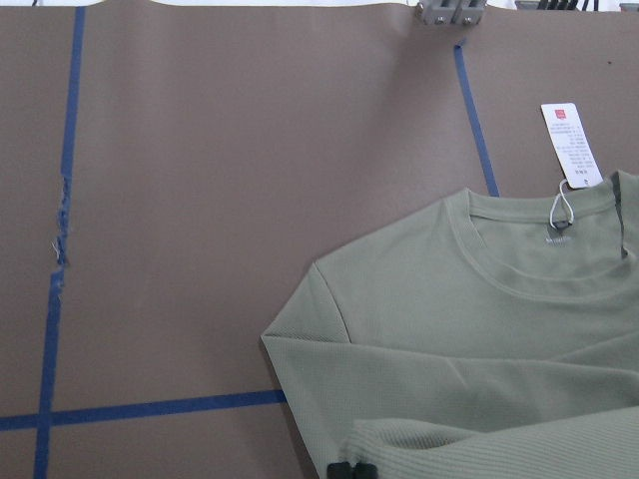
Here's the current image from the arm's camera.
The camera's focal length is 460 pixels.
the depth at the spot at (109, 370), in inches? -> ~14.2 inches
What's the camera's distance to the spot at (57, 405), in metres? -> ~0.349 metres
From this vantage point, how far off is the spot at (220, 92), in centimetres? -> ~46.6 centimetres
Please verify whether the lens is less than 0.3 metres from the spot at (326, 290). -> No
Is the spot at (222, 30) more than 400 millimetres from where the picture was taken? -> Yes
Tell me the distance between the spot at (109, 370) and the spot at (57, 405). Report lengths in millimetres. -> ~43 millimetres
